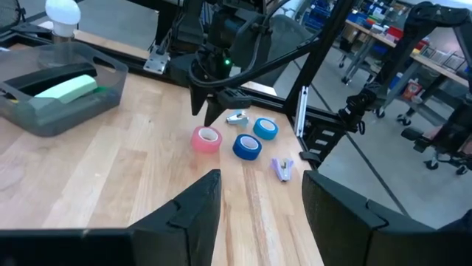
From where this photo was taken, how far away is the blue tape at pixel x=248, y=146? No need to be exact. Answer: 514 millimeters.
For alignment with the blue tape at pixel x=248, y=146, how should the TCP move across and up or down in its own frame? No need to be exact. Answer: Right by 10 millimeters, down by 142 millimeters.
